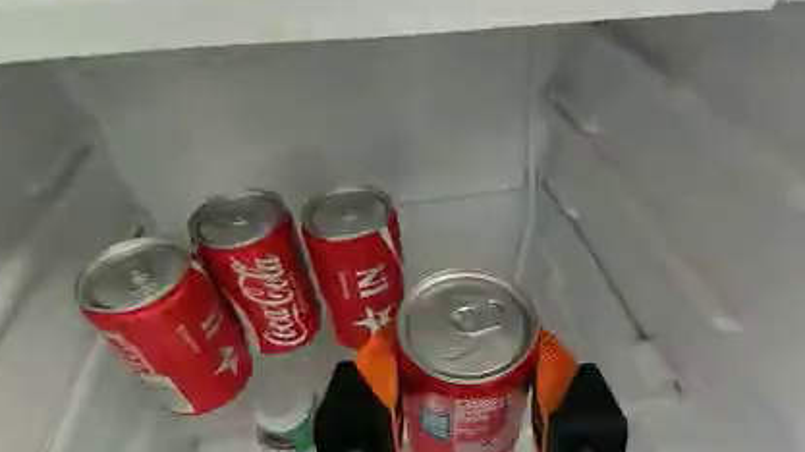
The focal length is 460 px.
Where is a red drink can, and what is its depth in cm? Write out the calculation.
Location: (466, 437)
Edges: (402, 379), (531, 379)
Size in the image = 531 - 402 = 129 px
Physical size ~ 4.0 cm
Distance from the camera = focal length * physical size / size in the image = 460 * 4.0 / 129 = 14.3 cm
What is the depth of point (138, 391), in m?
0.359
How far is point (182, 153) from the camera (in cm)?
39.2
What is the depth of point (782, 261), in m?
0.210
